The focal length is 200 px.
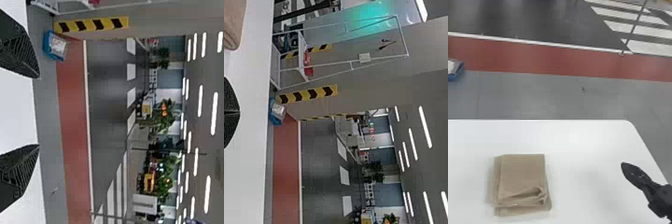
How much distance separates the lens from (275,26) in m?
2.814

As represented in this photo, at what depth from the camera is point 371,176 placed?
43.866 ft

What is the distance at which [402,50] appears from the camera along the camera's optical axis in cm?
239.2

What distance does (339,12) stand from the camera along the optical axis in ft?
9.435

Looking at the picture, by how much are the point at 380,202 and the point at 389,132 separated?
4229 mm

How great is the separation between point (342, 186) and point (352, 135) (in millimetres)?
2600

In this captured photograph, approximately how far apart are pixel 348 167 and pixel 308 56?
273.21 inches

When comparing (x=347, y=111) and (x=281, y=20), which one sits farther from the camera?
(x=347, y=111)

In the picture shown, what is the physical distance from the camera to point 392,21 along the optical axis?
2.597 metres

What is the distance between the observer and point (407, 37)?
244.2cm

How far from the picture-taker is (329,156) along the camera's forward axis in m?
5.476

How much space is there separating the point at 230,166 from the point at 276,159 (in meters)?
2.071

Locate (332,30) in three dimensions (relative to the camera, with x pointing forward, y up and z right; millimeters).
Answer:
(2705, 1086, -51)

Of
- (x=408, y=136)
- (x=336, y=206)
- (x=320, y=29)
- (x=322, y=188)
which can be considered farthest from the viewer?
(x=408, y=136)

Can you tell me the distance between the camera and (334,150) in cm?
621.2

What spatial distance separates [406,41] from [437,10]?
3136 mm

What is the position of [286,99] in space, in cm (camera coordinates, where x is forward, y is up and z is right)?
(251.9, 16.0, -63.8)

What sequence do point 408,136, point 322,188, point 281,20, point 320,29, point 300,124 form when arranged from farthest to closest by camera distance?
point 408,136
point 322,188
point 300,124
point 320,29
point 281,20

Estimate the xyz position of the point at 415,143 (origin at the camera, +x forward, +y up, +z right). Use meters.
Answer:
(8.209, -1.195, 2.959)

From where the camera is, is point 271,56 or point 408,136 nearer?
point 271,56

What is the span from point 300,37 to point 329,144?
12.549ft

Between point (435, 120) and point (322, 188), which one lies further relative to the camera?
point (435, 120)

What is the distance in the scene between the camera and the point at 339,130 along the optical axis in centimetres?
717.3
